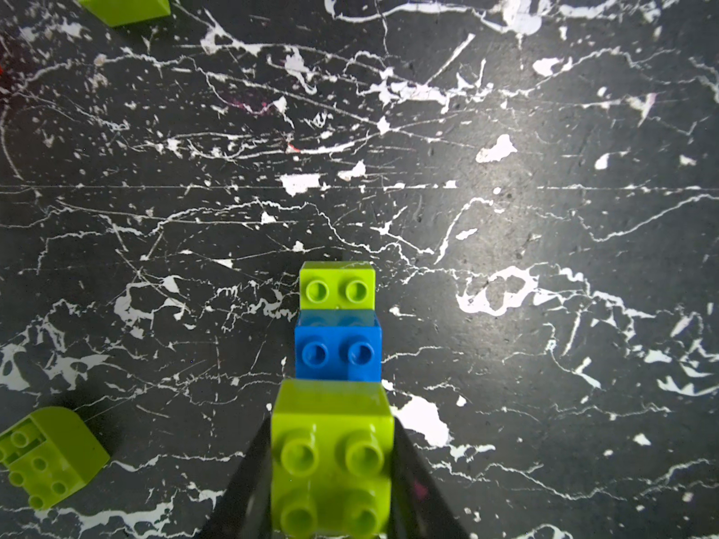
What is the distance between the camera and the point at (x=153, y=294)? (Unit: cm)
About 15.7 cm.
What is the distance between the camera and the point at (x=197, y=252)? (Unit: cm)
About 15.5 cm.
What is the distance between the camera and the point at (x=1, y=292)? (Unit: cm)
About 15.0 cm.
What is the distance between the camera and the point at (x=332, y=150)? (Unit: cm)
About 15.2 cm.
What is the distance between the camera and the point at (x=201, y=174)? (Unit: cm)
About 14.8 cm.
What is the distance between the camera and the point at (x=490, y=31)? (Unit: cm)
About 14.9 cm.
